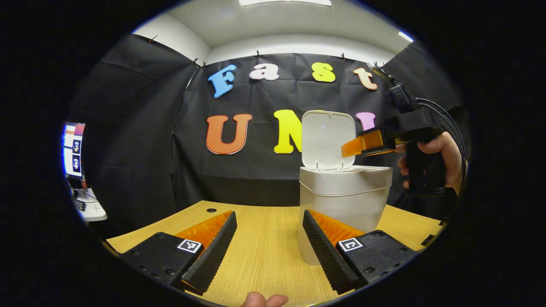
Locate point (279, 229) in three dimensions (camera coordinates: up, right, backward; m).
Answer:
(-0.292, 0.026, -0.416)

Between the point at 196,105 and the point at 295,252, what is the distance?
3.332 ft

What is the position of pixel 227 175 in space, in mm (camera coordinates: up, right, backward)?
(-114, -243, -707)

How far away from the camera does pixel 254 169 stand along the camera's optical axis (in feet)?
2.33

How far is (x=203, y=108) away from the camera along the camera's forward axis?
2.535 feet

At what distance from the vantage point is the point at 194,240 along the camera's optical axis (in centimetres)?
7.2

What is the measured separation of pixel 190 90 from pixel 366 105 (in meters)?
1.25

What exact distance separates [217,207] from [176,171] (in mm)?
377

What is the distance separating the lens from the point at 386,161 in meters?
0.65

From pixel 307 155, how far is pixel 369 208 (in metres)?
0.23

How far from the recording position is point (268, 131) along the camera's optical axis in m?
0.74

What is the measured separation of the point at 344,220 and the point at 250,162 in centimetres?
59.2

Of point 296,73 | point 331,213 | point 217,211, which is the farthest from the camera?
point 296,73

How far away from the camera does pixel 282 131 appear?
0.74 meters

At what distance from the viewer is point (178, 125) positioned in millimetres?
707

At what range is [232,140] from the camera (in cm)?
74.5

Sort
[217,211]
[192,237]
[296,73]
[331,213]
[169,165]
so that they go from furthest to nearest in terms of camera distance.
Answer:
[296,73]
[169,165]
[217,211]
[331,213]
[192,237]

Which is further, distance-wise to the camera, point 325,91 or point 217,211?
point 325,91

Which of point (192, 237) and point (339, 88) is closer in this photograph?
point (192, 237)

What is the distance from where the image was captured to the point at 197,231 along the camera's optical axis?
0.09 m

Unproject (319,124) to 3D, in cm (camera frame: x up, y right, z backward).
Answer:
(10.1, 13.3, -35.6)

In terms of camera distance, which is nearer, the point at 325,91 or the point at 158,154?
the point at 158,154

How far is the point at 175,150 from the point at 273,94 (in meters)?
0.73
